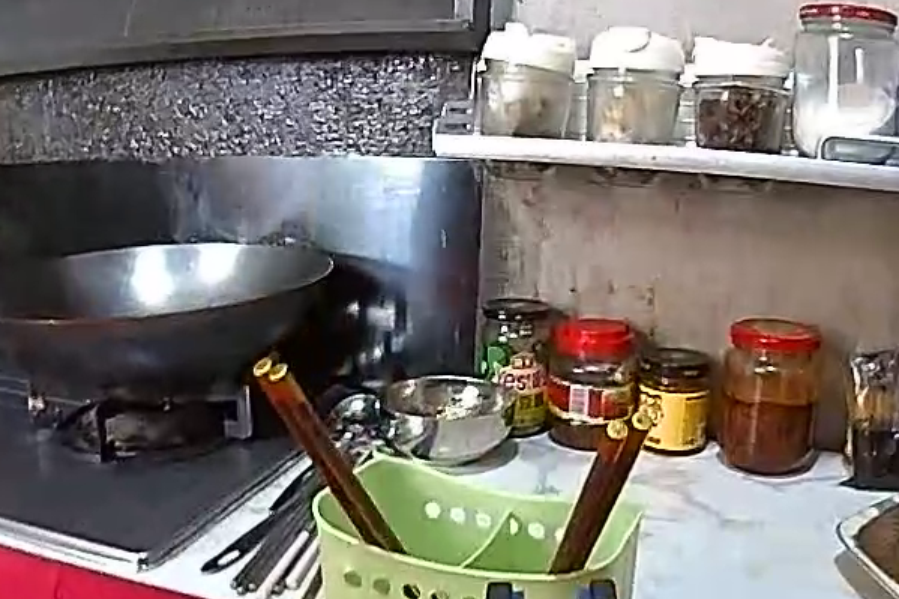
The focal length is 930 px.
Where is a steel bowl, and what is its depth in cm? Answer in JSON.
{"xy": [444, 419], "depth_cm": 81.3}
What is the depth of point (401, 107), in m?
0.90
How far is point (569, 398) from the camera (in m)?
0.87
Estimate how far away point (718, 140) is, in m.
0.75
